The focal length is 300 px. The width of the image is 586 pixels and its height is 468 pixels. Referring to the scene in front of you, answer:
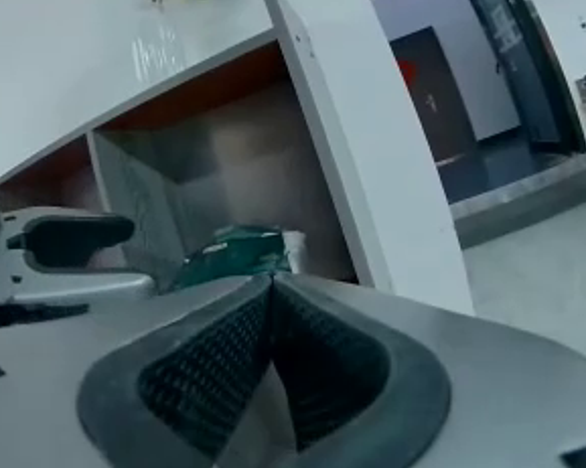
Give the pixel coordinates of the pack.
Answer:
(230, 258)

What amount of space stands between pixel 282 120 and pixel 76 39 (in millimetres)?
467

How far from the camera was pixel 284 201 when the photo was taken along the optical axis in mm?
405

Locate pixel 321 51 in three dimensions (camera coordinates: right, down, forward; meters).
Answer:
(0.038, -0.221, 0.331)

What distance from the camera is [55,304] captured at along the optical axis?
17.1 cm

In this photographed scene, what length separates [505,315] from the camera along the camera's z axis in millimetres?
2029

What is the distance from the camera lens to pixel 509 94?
2731mm

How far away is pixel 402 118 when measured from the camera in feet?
1.095

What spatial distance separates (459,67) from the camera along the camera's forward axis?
2.793 m

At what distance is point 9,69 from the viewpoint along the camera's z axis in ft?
1.688

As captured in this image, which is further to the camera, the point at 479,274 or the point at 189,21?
the point at 479,274

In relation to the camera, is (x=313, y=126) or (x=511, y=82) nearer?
(x=313, y=126)

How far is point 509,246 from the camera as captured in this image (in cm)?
243.5

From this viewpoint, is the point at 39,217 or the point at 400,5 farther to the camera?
the point at 400,5

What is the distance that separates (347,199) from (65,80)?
0.593 metres

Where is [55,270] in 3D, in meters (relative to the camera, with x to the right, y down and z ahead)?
(-0.153, 0.034, 0.179)

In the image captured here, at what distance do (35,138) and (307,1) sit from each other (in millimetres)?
634

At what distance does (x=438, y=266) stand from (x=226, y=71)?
13.16 inches
